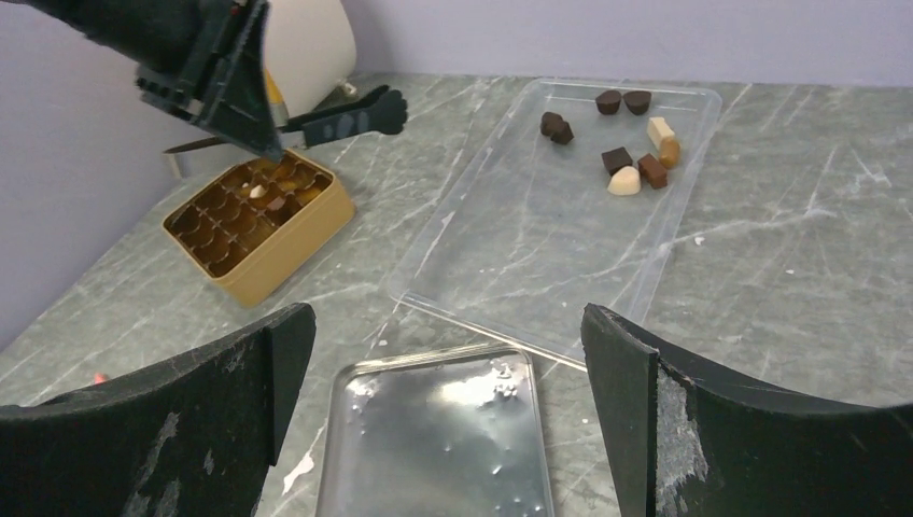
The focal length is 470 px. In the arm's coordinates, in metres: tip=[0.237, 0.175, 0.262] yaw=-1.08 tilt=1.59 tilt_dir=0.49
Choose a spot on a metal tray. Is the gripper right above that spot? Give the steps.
Metal tray: pixel (435, 447)
Where the gripper would land: (553, 505)
Gap right in the picture ≈ -0.090 m
Gap up in the picture ≈ 0.048 m
Picture right, in the arm's axes = (cos(yaw), sin(yaw)) = (cos(-1.08), sin(-1.08)) = (0.471, -0.882)
Picture up, in the arm's axes = (-sin(yaw), cos(yaw)) = (0.882, 0.471)
Move = gap right · picture right + gap up · picture up = -0.090 · (0.471, -0.882) + 0.048 · (0.882, 0.471) = (0.000, 0.102) m
Goal = tip + move = (0.237, 0.175) + (0.000, 0.102) = (0.237, 0.277) m
Length of the move = √(0.000² + 0.102²) = 0.102 m
Lined up (within 0.02 m)? 0.102 ≥ 0.02, so no
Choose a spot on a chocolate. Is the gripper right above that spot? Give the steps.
Chocolate: pixel (616, 158)
Where the gripper would land: (553, 505)
Gap right in the picture ≈ 0.110 m
Gap up in the picture ≈ 0.328 m
Picture right, in the arm's axes = (cos(yaw), sin(yaw)) = (cos(-1.08), sin(-1.08)) = (0.471, -0.882)
Picture up, in the arm's axes = (-sin(yaw), cos(yaw)) = (0.882, 0.471)
Move = gap right · picture right + gap up · picture up = 0.110 · (0.471, -0.882) + 0.328 · (0.882, 0.471) = (0.341, 0.057) m
Goal = tip + move = (0.237, 0.175) + (0.341, 0.057) = (0.578, 0.232) m
Length of the move = √(0.341² + 0.057²) = 0.346 m
Lined up (within 0.02 m)? 0.346 ≥ 0.02, so no
